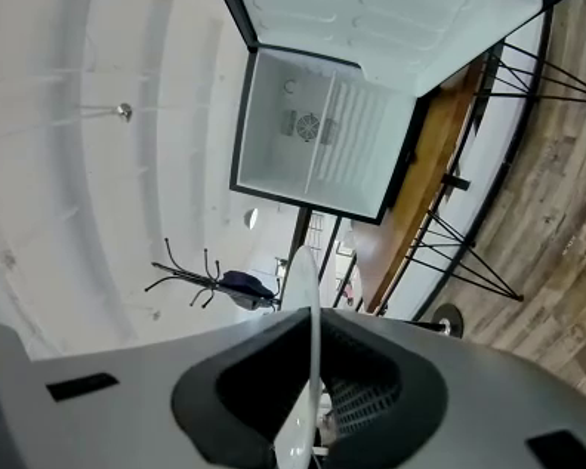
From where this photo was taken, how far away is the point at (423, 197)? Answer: approx. 52.5 cm
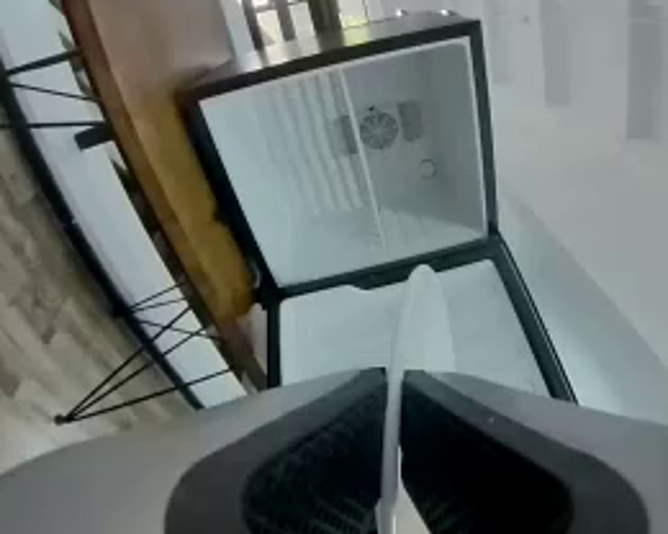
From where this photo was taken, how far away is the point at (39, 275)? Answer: approx. 127.1 cm
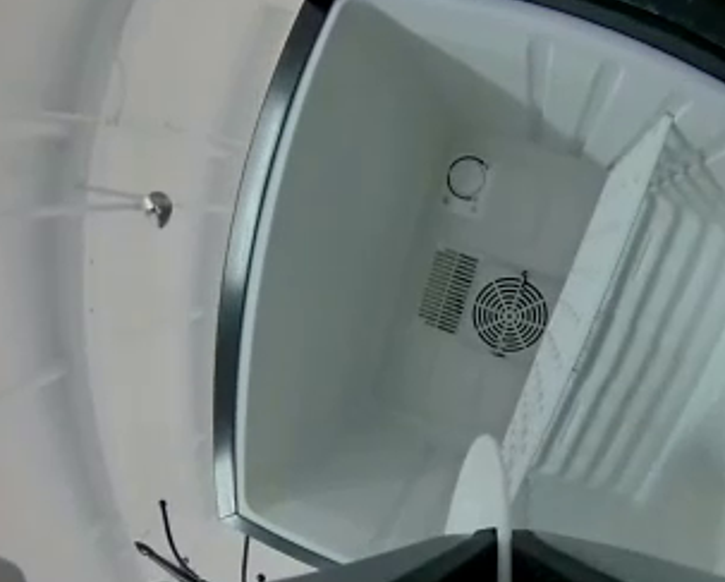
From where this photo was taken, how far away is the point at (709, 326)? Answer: approx. 30.1 cm
